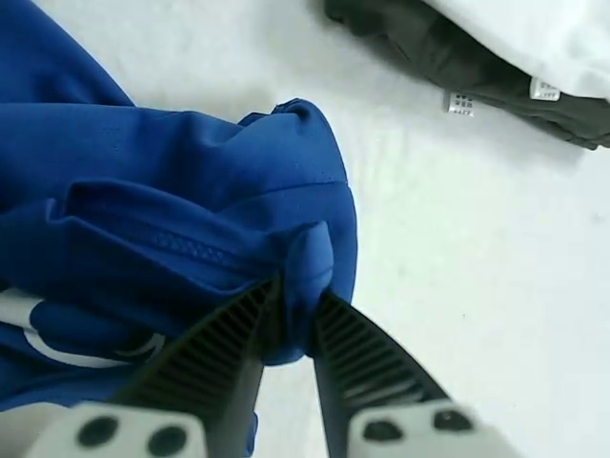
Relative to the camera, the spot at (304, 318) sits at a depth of 12.9 cm.
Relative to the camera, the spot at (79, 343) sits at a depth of 14.9 cm.
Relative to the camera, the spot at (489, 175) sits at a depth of 21.9 cm.
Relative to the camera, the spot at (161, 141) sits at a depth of 15.5 cm.
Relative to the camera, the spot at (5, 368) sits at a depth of 14.8 cm.
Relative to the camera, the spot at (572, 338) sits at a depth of 22.8 cm.
